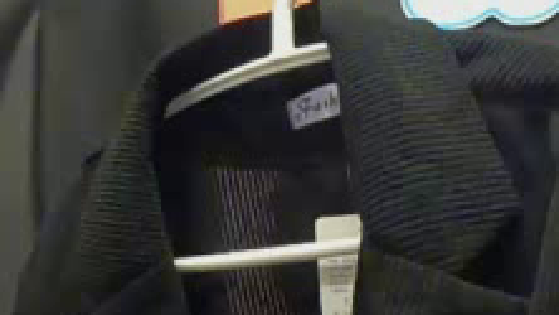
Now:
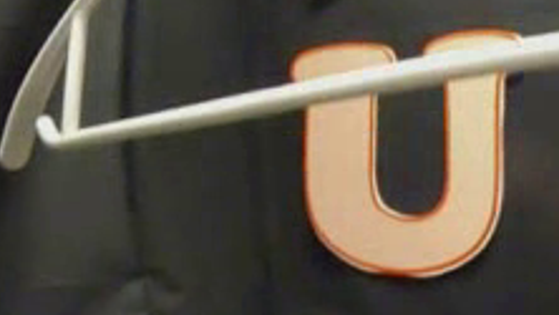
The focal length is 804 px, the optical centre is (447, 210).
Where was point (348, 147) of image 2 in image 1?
hidden
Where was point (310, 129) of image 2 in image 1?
hidden
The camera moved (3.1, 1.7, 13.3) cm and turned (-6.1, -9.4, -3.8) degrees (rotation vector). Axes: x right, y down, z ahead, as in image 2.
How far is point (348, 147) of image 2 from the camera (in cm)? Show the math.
In image 1: hidden, so can't triangulate
Depth by eye ≈ 98.8 cm
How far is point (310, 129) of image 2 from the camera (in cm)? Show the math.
In image 1: hidden, so can't triangulate
Depth by eye ≈ 101.7 cm
